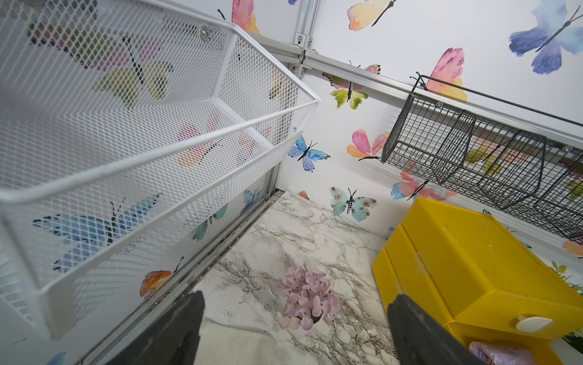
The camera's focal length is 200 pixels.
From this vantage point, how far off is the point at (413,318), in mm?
approximately 77 mm
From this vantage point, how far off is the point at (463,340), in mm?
approximately 325 mm
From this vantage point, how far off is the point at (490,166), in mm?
approximately 460 mm
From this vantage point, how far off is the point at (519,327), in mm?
approximately 280 mm
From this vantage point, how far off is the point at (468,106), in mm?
approximately 414 mm
